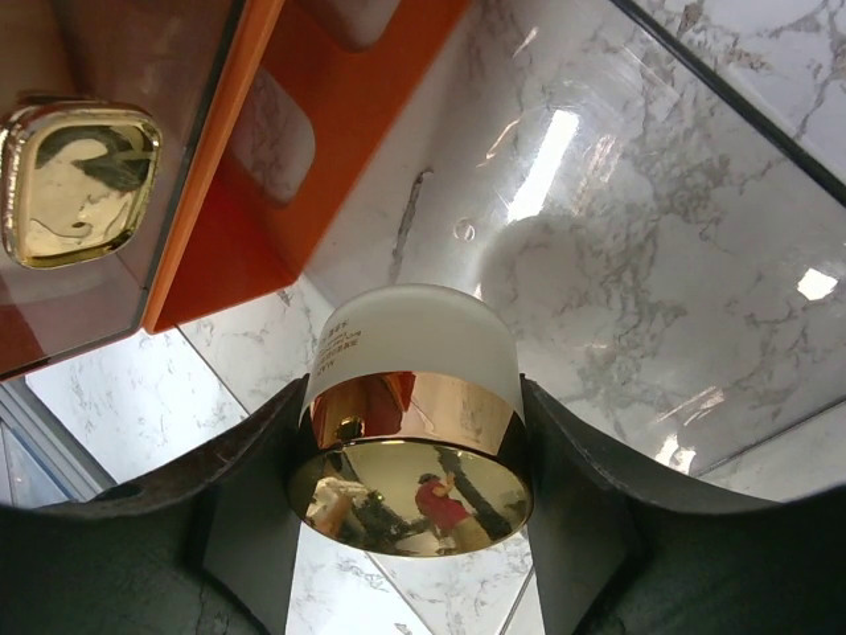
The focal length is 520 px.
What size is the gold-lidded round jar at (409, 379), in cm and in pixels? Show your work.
Real size ≈ 6.5 cm
Edge pixels: (409, 285), (409, 554)
Apparent size = 554 - 285 = 269 px
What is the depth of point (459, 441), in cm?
9.9
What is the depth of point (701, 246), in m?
0.14
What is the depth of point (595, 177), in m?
0.15
